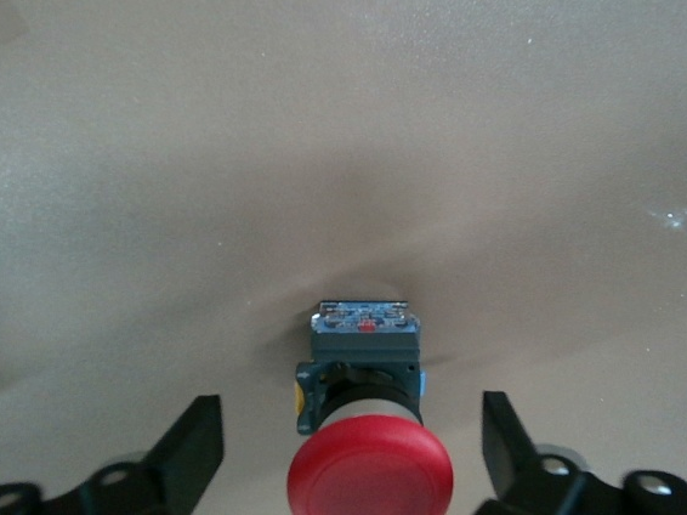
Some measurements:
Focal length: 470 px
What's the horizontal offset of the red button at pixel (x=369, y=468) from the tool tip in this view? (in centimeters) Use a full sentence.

Lining my fingers up with the red button at pixel (x=369, y=468) takes a sideways move of 0.7 centimetres to the right.

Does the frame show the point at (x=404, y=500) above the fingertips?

No.

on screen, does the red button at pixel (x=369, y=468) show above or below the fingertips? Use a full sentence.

In the frame, the red button at pixel (x=369, y=468) is below the fingertips.

